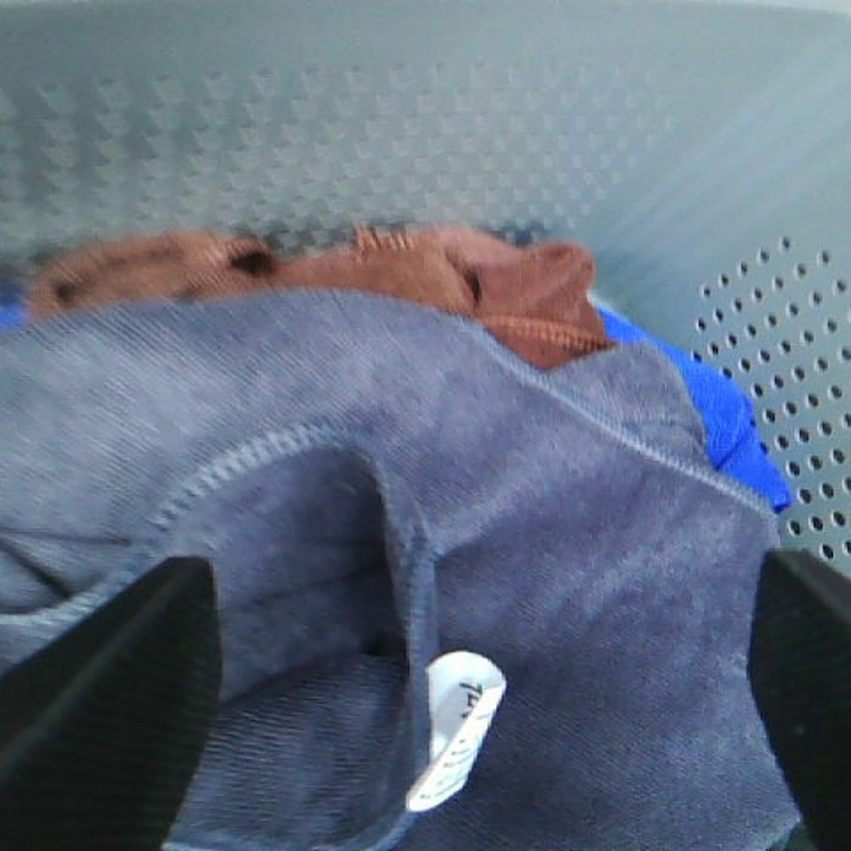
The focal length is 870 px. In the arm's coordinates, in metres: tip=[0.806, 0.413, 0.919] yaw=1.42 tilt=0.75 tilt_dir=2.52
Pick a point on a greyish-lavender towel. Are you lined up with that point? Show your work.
Greyish-lavender towel: at (366, 534)
Where the gripper would land if it went straight down: (298, 630)
Error right in the picture ≈ 0.014 m
Error up in the picture ≈ 0.023 m
Picture right, in the arm's axes = (cos(yaw), sin(yaw)) = (cos(1.42), sin(1.42)) = (0.150, 0.989)
Picture up, in the arm's axes = (-sin(yaw), cos(yaw)) = (-0.989, 0.150)
Move = error right × picture right + error up × picture up = 0.014 × (0.150, 0.989) + 0.023 × (-0.989, 0.150) = (-0.021, 0.017) m
Goal = tip + move = (0.806, 0.413) + (-0.021, 0.017) = (0.785, 0.430) m
Length of the move = √((-0.021)² + 0.017²) = 0.027 m
Lined up (within 0.02 m)? 0.027 ≥ 0.02, so no
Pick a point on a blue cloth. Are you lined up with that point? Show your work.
Blue cloth: at (727, 428)
Where the gripper would land if it went straight down: (298, 630)
Error right in the picture ≈ 0.158 m
Error up in the picture ≈ 0.074 m
Picture right, in the arm's axes = (cos(yaw), sin(yaw)) = (cos(1.42), sin(1.42)) = (0.150, 0.989)
Picture up, in the arm's axes = (-sin(yaw), cos(yaw)) = (-0.989, 0.150)
Move = error right × picture right + error up × picture up = 0.158 × (0.150, 0.989) + 0.074 × (-0.989, 0.150) = (-0.049, 0.167) m
Goal = tip + move = (0.806, 0.413) + (-0.049, 0.167) = (0.757, 0.580) m
Length of the move = √((-0.049)² + 0.167²) = 0.174 m
Lined up (within 0.02 m)? 0.174 ≥ 0.02, so no
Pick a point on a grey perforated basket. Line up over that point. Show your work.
Grey perforated basket: at (843, 445)
Where the gripper would land if it went straight down: (298, 630)
Error right in the picture ≈ 0.177 m
Error up in the picture ≈ 0.062 m
Picture right, in the arm's axes = (cos(yaw), sin(yaw)) = (cos(1.42), sin(1.42)) = (0.150, 0.989)
Picture up, in the arm's axes = (-sin(yaw), cos(yaw)) = (-0.989, 0.150)
Move = error right × picture right + error up × picture up = 0.177 × (0.150, 0.989) + 0.062 × (-0.989, 0.150) = (-0.035, 0.184) m
Goal = tip + move = (0.806, 0.413) + (-0.035, 0.184) = (0.771, 0.597) m
Length of the move = √((-0.035)² + 0.184²) = 0.187 m
Lined up already (within 0.02 m)? 0.187 ≥ 0.02, so no
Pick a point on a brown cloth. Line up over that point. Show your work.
Brown cloth: at (437, 273)
Where the gripper would land if it went straight down: (298, 630)
Error right in the picture ≈ 0.035 m
Error up in the picture ≈ 0.104 m
Picture right, in the arm's axes = (cos(yaw), sin(yaw)) = (cos(1.42), sin(1.42)) = (0.150, 0.989)
Picture up, in the arm's axes = (-sin(yaw), cos(yaw)) = (-0.989, 0.150)
Move = error right × picture right + error up × picture up = 0.035 × (0.150, 0.989) + 0.104 × (-0.989, 0.150) = (-0.098, 0.050) m
Goal = tip + move = (0.806, 0.413) + (-0.098, 0.050) = (0.708, 0.463) m
Length of the move = √((-0.098)² + 0.050²) = 0.110 m
Lined up already (within 0.02 m)? 0.110 ≥ 0.02, so no
